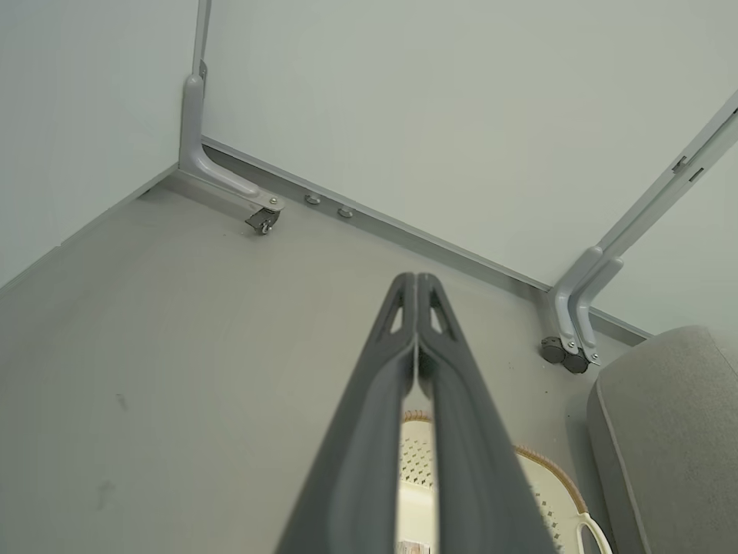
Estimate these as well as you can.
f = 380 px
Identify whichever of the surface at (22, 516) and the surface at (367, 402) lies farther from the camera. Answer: the surface at (22, 516)
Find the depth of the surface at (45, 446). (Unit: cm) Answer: 45.3 cm
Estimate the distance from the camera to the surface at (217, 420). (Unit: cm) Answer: 53.7 cm
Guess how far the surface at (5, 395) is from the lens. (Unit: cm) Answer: 47.3 cm
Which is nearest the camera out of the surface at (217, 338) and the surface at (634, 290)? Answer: the surface at (217, 338)
